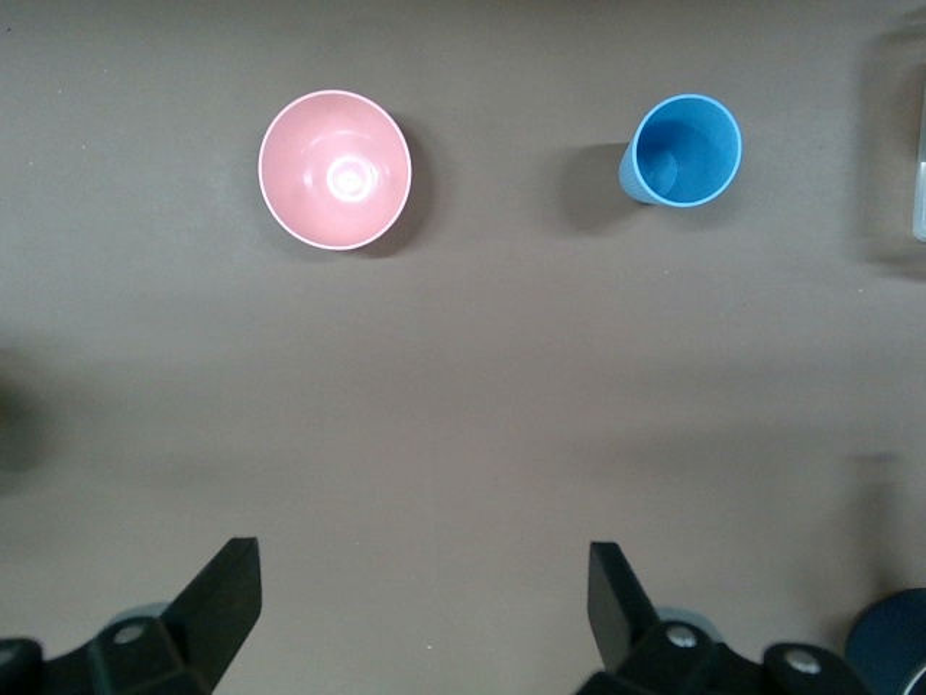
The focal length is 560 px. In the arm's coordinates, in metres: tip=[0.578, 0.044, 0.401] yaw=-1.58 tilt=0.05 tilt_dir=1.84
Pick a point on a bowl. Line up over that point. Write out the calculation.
Bowl: at (336, 159)
Going straight down, the gripper lands at: (472, 357)
Gap right in the picture ~ -0.125 m
Gap up in the picture ~ 0.191 m
Picture right, in the arm's axes = (cos(yaw), sin(yaw)) = (cos(-1.58), sin(-1.58)) = (-0.009, -1.000)
Picture up, in the arm's axes = (-sin(yaw), cos(yaw)) = (1.000, -0.009)
Move = gap right * picture right + gap up * picture up = -0.125 * (-0.009, -1.000) + 0.191 * (1.000, -0.009) = (0.192, 0.123) m
Target = tip + move = (0.578, 0.044) + (0.192, 0.123) = (0.770, 0.167) m
Length of the move = sqrt(0.192**2 + 0.123**2) = 0.228 m
Lined up before the move (within 0.02 m)? 0.228 >= 0.02, so no
